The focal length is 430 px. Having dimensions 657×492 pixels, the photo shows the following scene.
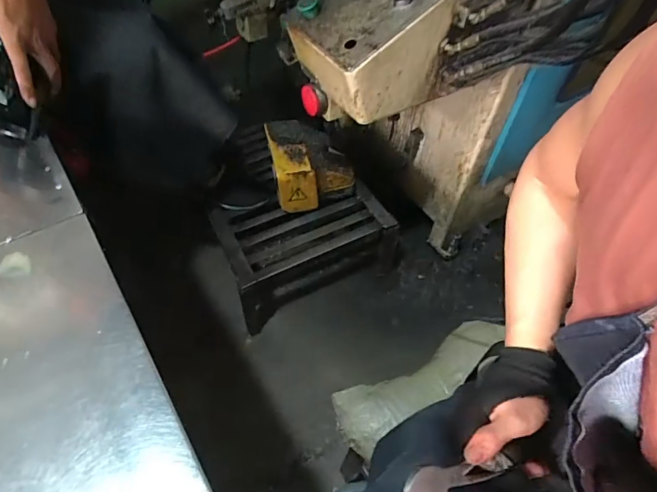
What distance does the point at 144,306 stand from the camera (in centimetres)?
118.1

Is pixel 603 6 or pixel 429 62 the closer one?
pixel 603 6

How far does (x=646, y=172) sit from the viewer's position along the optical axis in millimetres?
267

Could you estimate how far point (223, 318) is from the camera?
4.214 ft

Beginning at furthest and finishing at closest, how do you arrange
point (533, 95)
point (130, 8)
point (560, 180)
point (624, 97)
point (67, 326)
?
point (533, 95) → point (130, 8) → point (67, 326) → point (560, 180) → point (624, 97)

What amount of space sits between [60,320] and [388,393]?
17.75 inches

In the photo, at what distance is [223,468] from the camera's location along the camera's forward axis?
120.6 centimetres

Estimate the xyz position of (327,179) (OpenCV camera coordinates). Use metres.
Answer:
(-0.005, -0.177, 1.159)

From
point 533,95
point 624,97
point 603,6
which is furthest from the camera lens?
point 533,95

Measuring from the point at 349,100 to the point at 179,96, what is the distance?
34.0 cm

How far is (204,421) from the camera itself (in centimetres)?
123.1

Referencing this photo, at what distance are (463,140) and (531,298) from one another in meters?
0.769

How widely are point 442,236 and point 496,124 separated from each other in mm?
419

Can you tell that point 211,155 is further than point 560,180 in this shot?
Yes

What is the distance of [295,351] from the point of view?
1145 mm

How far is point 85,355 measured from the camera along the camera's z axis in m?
0.454

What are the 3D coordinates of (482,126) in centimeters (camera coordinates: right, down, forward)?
(36.4, -28.3, 104.9)

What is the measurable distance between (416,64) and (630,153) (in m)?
0.577

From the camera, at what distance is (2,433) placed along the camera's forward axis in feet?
1.321

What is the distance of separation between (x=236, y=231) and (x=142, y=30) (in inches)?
21.86

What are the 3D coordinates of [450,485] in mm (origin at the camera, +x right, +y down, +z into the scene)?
(107, 212, 390)

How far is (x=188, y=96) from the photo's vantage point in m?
0.852

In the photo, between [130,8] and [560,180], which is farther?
[130,8]
